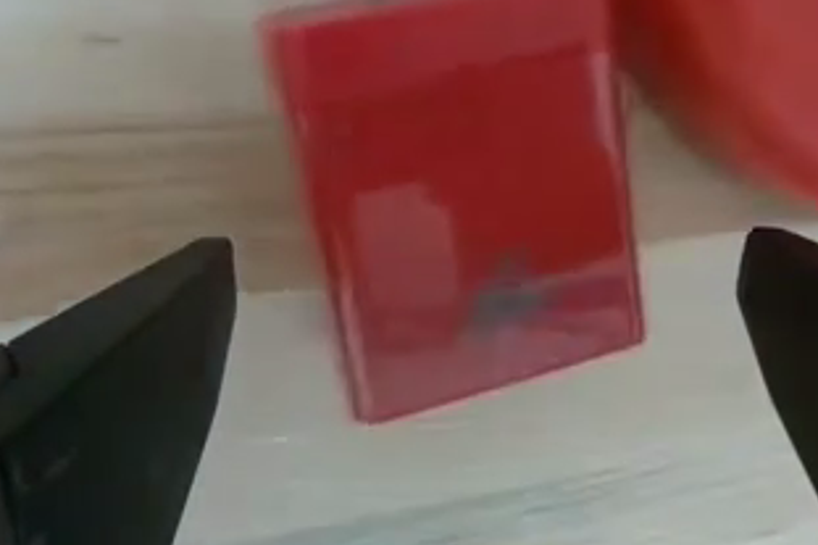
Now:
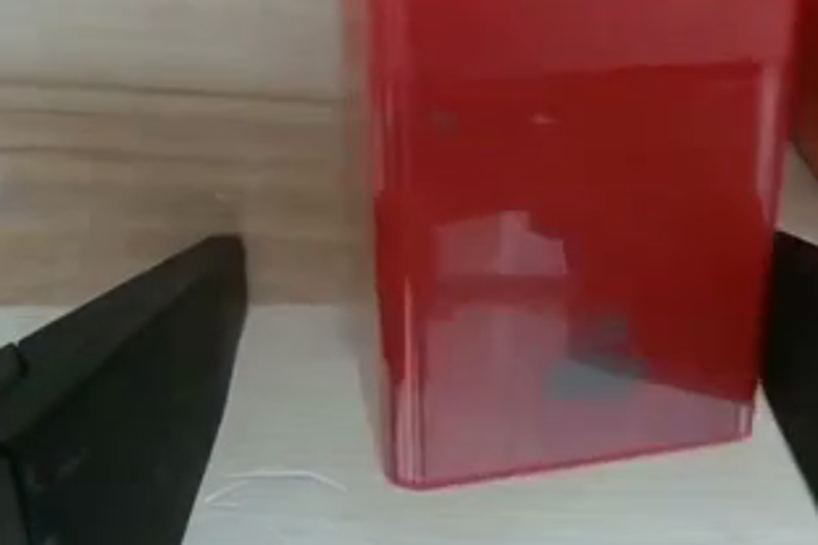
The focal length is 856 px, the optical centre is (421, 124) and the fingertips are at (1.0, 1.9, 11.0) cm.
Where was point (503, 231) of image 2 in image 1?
[409, 206]
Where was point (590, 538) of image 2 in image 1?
[534, 466]
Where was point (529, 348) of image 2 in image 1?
[447, 291]
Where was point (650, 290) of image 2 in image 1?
[538, 235]
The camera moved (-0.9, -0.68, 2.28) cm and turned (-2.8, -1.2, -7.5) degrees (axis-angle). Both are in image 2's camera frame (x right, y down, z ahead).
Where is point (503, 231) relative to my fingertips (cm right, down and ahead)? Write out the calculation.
Match in image 1: (409, 206)
Lens distortion: small
With the camera's turn undone = (409, 206) rotated by (2.8, 1.2, 7.5) degrees = (419, 163)
Shift in x = 419 - 503 = -84 px
Pixels from centre = 419 - 421 = -2 px
Depth = (focal length · move right - pixels from centre · move ahead) / shift = (856 · (-0.9) - (-2) · 2.28) / (-84) = (-770.4 - (-4.56)) / (-84) = -765.84 / (-84) = 9.1 cm
Right of the camera = (x - centre x) · depth / focal length = (503 - 421) · 9.1 / 856 = 0.9 cm
Down from the camera = (y - centre y) · depth / focal length = (231 - 124) · 9.1 / 856 = 1.1 cm
From the fingertips = (right, down, depth) - fingertips = (0.9, 1.1, 9.1) - (1.0, 1.9, 11.0) = (-0.1, -0.8, -1.9) cm
Would the fingertips close on that exact spot? maybe
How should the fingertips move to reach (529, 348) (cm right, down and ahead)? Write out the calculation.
Match in image 1: (447, 291)
Lens distortion: small
With the camera's turn undone = (447, 291) rotated by (2.8, 1.2, 7.5) degrees = (445, 251)
Shift in y = 251 - 348 = -97 px
Pixels from centre = 251 - 124 = 127 px
Depth = (focal length · move down - pixels from centre · move ahead) / shift = (856 · (-0.68) - 127 · 2.28) / (-97) = (-582.08 - 289.56) / (-97) = -871.64 / (-97) = 9.0 cm
Right of the camera = (x - centre x) · depth / focal length = (529 - 421) · 9.0 / 856 = 1.1 cm
Down from the camera = (y - centre y) · depth / focal length = (348 - 124) · 9.0 / 856 = 2.4 cm
From the fingertips = (right, down, depth) - fingertips = (1.1, 2.4, 9.0) - (1.0, 1.9, 11.0) = (0.1, 0.5, -2.0) cm
Would the fingertips close on that exact spot? yes
